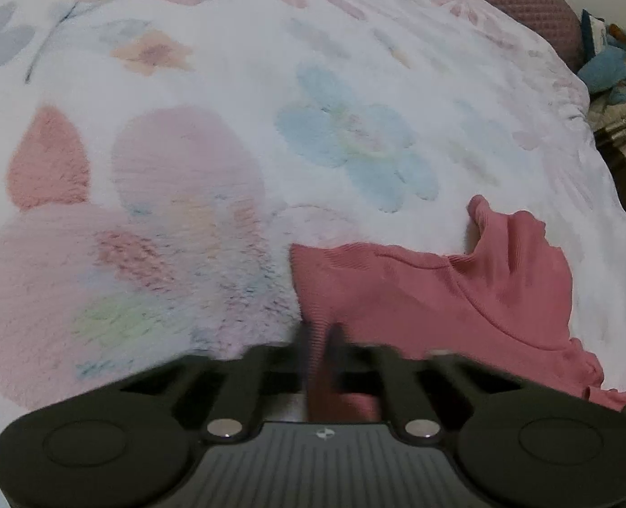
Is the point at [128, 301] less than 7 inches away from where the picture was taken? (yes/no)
yes

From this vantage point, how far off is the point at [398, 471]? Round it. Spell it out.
two inches

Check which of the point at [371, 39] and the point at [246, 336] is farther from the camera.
the point at [371, 39]

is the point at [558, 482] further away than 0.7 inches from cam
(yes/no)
yes

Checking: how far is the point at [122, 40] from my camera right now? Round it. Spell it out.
eight inches

